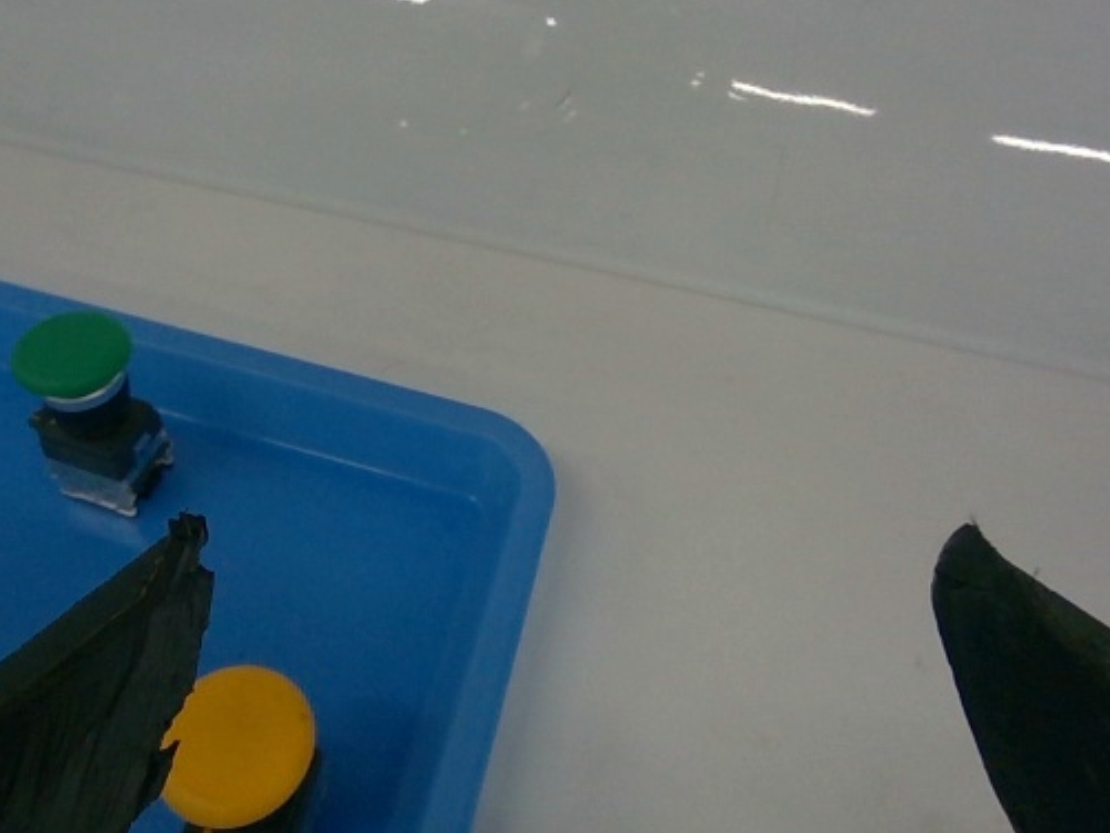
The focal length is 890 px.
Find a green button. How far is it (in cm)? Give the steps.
Position in the image: (69, 355)
Edge pixels: (12, 355), (129, 355)
Span in the image = 129 - 12 = 117 px
Physical span ≈ 3.8 cm
Distance = focal length · physical span / span in the image = 890 · 3.8 / 117 = 28.9 cm
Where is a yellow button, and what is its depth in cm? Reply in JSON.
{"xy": [242, 729], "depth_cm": 21.7}
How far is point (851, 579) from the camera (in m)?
0.351
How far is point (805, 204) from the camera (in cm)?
45.4
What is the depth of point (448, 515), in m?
0.352
